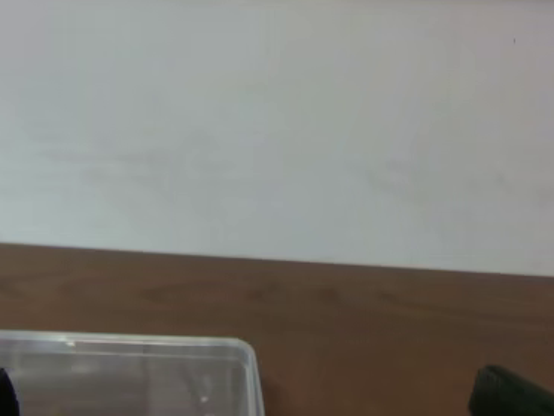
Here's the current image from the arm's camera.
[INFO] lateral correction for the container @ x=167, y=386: Left
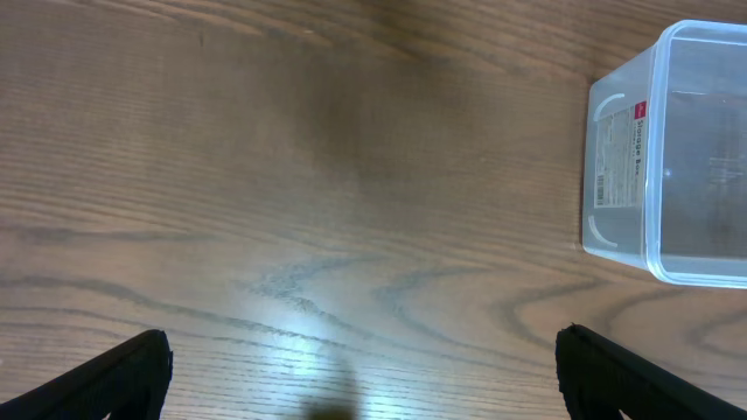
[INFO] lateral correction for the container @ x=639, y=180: Right
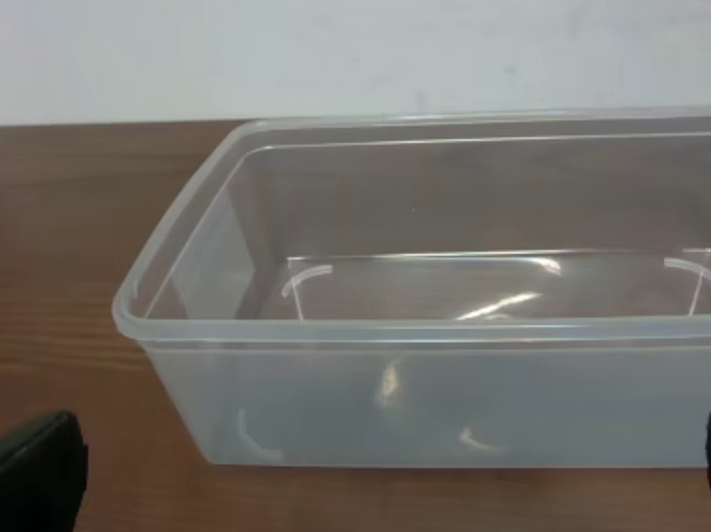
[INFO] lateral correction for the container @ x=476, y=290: Right
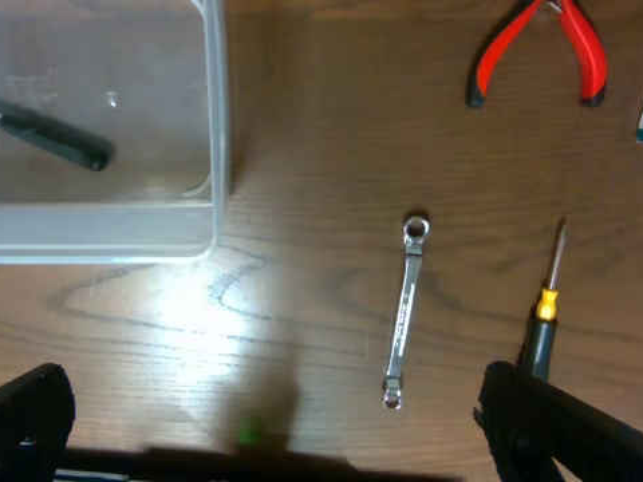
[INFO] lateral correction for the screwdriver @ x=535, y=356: Right
